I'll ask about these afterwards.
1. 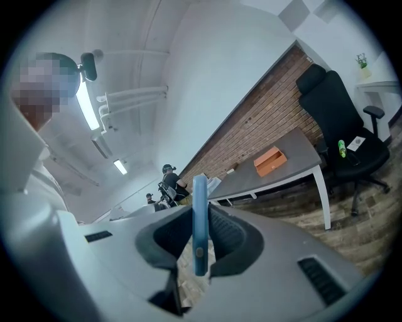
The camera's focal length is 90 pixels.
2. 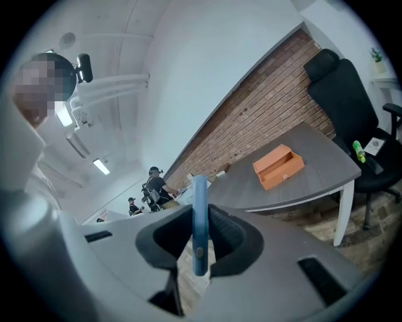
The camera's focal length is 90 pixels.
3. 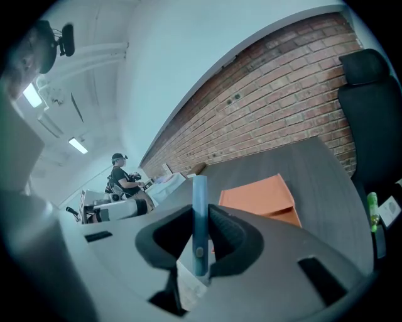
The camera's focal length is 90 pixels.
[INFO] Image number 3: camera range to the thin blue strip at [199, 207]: 9.6 centimetres
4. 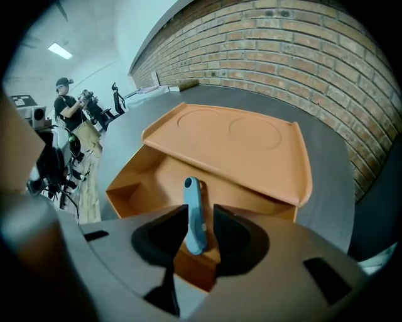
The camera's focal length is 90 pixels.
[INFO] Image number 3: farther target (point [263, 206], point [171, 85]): Point [171, 85]
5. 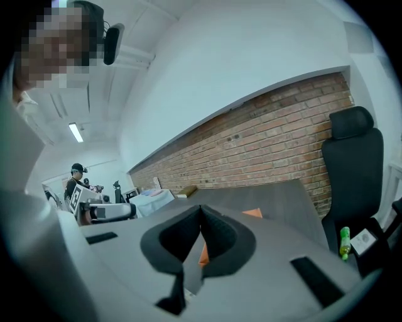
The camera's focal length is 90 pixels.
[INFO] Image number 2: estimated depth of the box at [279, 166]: 46.8 centimetres
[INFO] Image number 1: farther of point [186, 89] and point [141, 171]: Point [141, 171]
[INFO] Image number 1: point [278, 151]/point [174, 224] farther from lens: Point [278, 151]
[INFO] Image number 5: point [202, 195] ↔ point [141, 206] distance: 95.5 centimetres
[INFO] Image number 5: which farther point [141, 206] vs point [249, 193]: Point [141, 206]
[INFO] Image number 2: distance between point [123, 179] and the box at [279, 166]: 502.4 centimetres
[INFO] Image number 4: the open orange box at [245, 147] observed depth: 10.8 centimetres
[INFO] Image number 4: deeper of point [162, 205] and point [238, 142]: Point [162, 205]
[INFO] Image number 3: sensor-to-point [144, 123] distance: 122.6 centimetres
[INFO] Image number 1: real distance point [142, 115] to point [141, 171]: 308.9 centimetres
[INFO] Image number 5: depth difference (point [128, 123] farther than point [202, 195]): 102.5 centimetres
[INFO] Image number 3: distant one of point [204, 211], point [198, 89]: Point [198, 89]
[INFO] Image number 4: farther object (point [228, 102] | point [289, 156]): Point [228, 102]
